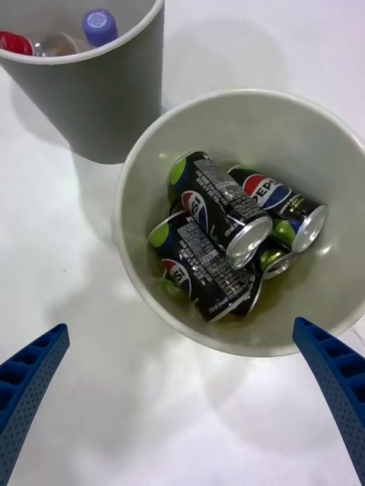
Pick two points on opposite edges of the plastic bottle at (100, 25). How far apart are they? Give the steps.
True span ≈ 4.1 cm
Edge pixels: (84, 33), (115, 20)
Span in the image = √((115 − 84)² + (33 − 20)²) = 34 px
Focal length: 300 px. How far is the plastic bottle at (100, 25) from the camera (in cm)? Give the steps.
Distance = focal length × true span ÷ span in the image = 300 × 4.1 ÷ 34 = 36.2 cm
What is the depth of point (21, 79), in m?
0.287
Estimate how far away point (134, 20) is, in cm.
36.1
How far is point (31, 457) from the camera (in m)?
0.375
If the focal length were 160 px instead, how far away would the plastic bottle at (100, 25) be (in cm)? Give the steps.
Distance = focal length × true span ÷ span in the image = 160 × 4.1 ÷ 34 = 19.3 cm
